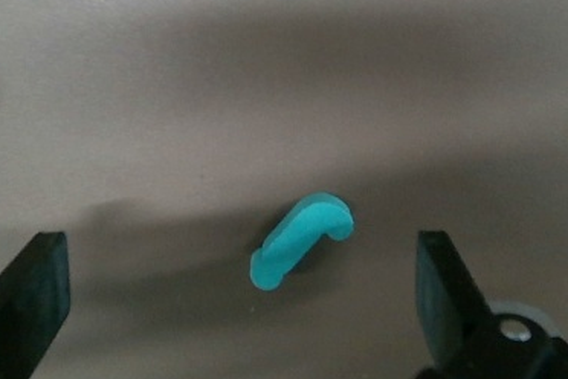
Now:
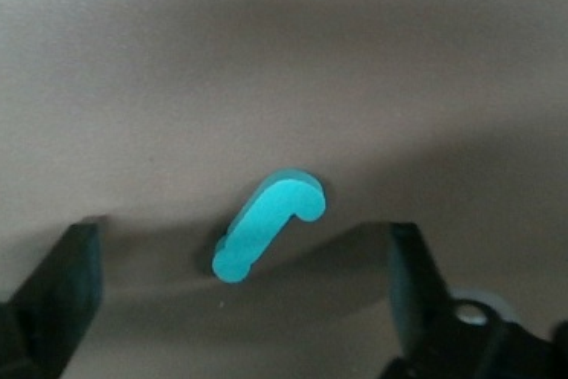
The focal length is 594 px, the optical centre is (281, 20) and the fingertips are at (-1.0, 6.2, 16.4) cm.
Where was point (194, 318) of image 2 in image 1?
[228, 321]
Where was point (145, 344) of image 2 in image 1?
[180, 342]
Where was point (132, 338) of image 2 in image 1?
[168, 335]
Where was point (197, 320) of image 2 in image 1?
[231, 323]
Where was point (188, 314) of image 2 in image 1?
[222, 316]
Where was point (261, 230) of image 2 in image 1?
[294, 245]
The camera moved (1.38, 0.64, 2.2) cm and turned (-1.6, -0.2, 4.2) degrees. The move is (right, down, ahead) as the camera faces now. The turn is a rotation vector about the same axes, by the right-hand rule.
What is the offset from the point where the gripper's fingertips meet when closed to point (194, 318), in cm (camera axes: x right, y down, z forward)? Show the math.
Match in image 1: (228, 321)
Lens distortion: small
With the camera's turn undone = (228, 321) rotated by (1.6, 0.2, -4.2) degrees = (252, 303)
Disparity in x = 252 − 194 = 58 px
Pixels from centre = 252 − 281 = -29 px
Depth = (focal length × move right − pixels from centre × move ahead) ÷ disparity = (594 × 1.38 − (-29) × 2.2) ÷ 58 = (819.72 − (-63.8)) ÷ 58 = 883.52 ÷ 58 = 15.2 cm
Right of the camera = (x − centre x) × depth ÷ focal length = (194 − 281) × 15.2 ÷ 594 = -2.2 cm
Down from the camera = (y − centre y) × depth ÷ focal length = (318 − 20) × 15.2 ÷ 594 = 7.6 cm
Offset = (right, down, depth) − fingertips = (-2.2, 7.6, 15.2) − (-1.0, 6.2, 16.4) = (-1.2, 1.4, -1.2) cm
Would closing now pinch that exact spot? maybe
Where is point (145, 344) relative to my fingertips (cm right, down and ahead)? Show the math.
Match in image 1: (180, 342)
Lens distortion: small
With the camera's turn undone = (180, 342) rotated by (1.6, 0.2, -4.2) degrees = (206, 327)
Disparity in x = 206 − 145 = 61 px
Pixels from centre = 206 − 281 = -75 px
Depth = (focal length × move right − pixels from centre × move ahead) ÷ disparity = (594 × 1.38 − (-75) × 2.2) ÷ 61 = (819.72 − (-165)) ÷ 61 = 984.72 ÷ 61 = 16.1 cm
Right of the camera = (x − centre x) × depth ÷ focal length = (145 − 281) × 16.1 ÷ 594 = -3.7 cm
Down from the camera = (y − centre y) × depth ÷ focal length = (344 − 20) × 16.1 ÷ 594 = 8.8 cm
Offset = (right, down, depth) − fingertips = (-3.7, 8.8, 16.1) − (-1.0, 6.2, 16.4) = (-2.7, 2.6, -0.3) cm
Would closing now pinch that exact spot? no
